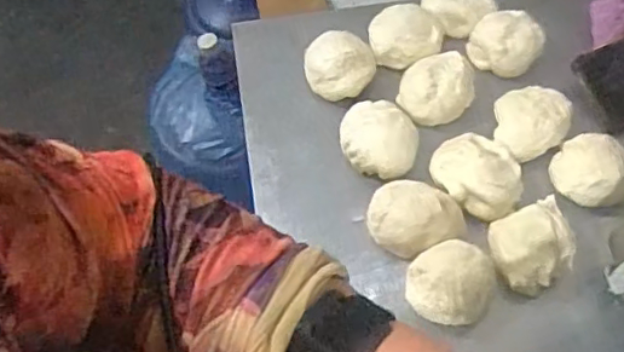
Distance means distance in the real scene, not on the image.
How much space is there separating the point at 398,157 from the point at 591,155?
167 mm

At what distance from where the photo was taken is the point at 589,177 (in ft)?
1.843

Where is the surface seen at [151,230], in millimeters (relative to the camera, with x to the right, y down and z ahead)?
(-78, 26, 347)

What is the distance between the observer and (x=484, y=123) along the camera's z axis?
0.618 meters

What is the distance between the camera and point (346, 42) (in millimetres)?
643

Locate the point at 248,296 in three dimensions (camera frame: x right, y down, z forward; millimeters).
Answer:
(-29, 56, 325)

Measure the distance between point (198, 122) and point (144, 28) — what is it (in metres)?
0.762

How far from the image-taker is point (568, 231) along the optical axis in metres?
0.549

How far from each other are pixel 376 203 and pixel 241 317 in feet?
0.857

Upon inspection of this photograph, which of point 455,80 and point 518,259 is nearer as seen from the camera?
point 518,259

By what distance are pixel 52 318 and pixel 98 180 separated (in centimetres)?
7.2

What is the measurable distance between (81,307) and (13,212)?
5.4 centimetres

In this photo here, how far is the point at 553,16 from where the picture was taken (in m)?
0.699

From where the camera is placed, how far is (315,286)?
1.080 feet

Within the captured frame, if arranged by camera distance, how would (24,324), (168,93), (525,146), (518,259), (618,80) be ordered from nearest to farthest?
(24,324) → (518,259) → (525,146) → (618,80) → (168,93)

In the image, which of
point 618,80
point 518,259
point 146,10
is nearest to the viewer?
point 518,259

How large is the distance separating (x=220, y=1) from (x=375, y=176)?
742mm

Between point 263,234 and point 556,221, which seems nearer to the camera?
point 263,234

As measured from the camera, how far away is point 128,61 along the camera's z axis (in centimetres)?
185.9

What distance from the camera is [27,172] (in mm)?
298

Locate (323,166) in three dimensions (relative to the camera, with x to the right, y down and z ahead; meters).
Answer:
(0.011, -0.009, 0.636)

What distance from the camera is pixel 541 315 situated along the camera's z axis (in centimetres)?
54.4

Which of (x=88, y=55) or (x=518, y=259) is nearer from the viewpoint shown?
(x=518, y=259)
